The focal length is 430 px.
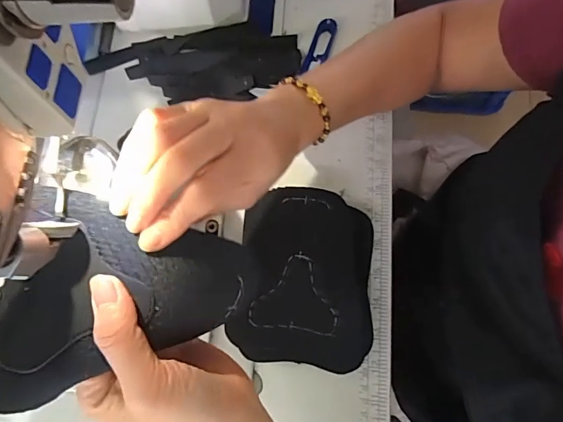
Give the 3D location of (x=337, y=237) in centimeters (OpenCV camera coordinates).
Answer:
(4.7, 2.2, 36.7)

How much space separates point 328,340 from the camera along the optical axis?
346 mm

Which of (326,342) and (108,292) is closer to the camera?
(108,292)

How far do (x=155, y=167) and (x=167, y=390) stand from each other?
0.106 m

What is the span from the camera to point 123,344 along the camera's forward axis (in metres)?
0.203

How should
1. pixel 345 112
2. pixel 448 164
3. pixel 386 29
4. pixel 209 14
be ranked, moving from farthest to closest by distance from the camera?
pixel 448 164
pixel 209 14
pixel 386 29
pixel 345 112

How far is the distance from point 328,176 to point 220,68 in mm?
151

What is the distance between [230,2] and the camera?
0.418 meters

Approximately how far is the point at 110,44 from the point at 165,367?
0.386 metres

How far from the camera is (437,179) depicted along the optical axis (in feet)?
1.822

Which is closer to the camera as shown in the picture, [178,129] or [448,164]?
[178,129]

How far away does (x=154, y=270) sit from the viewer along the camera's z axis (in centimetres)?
22.5

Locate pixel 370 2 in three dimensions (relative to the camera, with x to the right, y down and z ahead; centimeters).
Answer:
(9.4, -22.0, 44.9)

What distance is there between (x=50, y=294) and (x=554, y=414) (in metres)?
0.258

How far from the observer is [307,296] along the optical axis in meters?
0.352

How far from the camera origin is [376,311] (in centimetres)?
37.6

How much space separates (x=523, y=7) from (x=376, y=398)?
1.031ft

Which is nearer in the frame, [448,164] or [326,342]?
[326,342]

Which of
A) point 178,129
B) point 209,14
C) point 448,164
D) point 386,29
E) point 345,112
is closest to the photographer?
point 178,129

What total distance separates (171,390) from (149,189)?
96mm

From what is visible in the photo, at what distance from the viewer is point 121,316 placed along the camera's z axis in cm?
20.6

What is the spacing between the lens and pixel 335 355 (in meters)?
0.352

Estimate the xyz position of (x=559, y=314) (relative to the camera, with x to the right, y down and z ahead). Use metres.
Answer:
(0.142, 0.053, 0.218)
